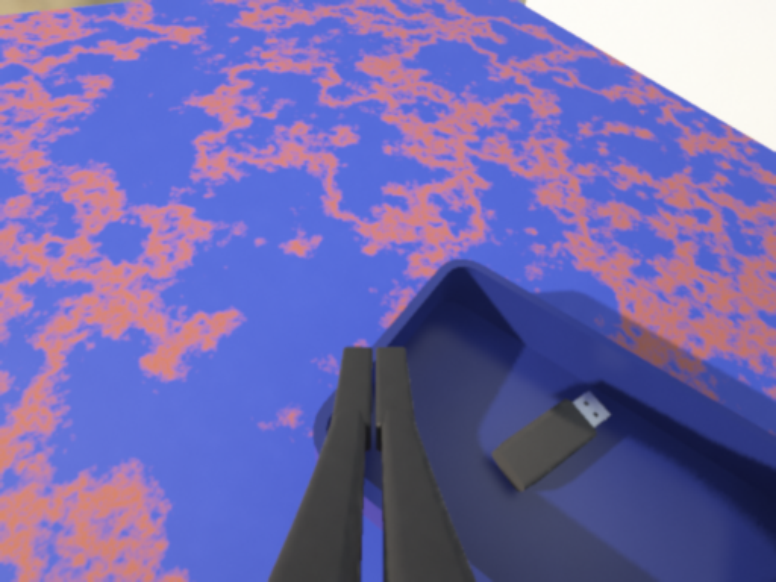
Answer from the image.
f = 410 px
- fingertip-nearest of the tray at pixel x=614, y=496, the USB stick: the USB stick
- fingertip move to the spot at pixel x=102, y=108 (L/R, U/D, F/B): left: 173 millimeters, up: 85 millimeters and forward: 175 millimeters
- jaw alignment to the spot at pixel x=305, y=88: left: 51 millimeters and up: 102 millimeters
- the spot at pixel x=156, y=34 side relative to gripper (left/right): left
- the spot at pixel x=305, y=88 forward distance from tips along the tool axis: 221 millimeters
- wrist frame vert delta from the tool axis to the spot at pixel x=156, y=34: up: 145 millimeters
